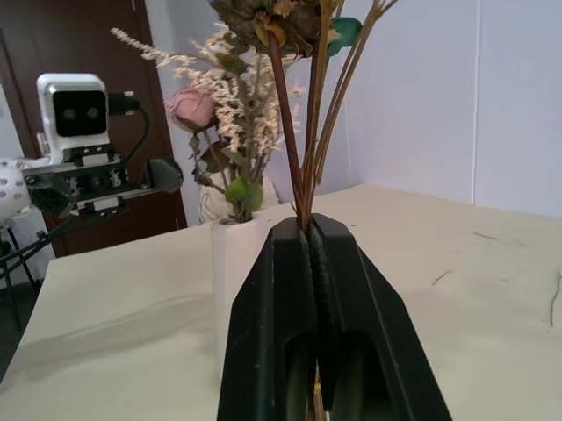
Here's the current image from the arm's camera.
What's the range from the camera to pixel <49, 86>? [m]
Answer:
Roughly 0.255 m.
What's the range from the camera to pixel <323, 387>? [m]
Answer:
Roughly 0.066 m.
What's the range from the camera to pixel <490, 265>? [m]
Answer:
Roughly 0.453 m.
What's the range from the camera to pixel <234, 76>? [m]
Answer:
Roughly 0.259 m.
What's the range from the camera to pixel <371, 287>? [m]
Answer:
Roughly 0.068 m.
